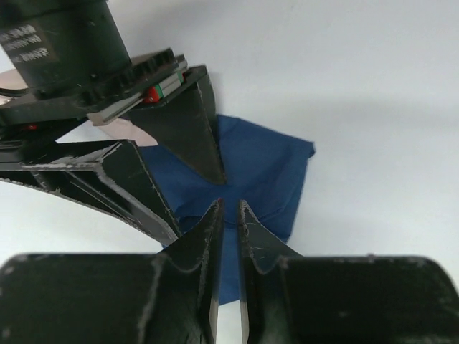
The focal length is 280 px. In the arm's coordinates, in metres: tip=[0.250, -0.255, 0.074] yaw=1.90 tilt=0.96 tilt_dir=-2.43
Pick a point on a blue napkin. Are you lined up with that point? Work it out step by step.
Blue napkin: pixel (265, 161)
Where the gripper would land if lowered straight down: (267, 197)
Gap right in the picture ~ -0.001 m
Gap up in the picture ~ 0.026 m
Picture right, in the arm's axes = (cos(yaw), sin(yaw)) = (cos(1.90), sin(1.90)) = (-0.323, 0.946)
Picture up, in the arm's axes = (-sin(yaw), cos(yaw)) = (-0.946, -0.323)
Move = gap right * picture right + gap up * picture up = -0.001 * (-0.323, 0.946) + 0.026 * (-0.946, -0.323) = (-0.024, -0.009) m
New position = tip + move = (0.250, -0.255) + (-0.024, -0.009) = (0.226, -0.264) m
Distance to move = sqrt((-0.024)**2 + (-0.009)**2) = 0.026 m
Lined up (within 0.02 m)? 0.026 >= 0.02, so no
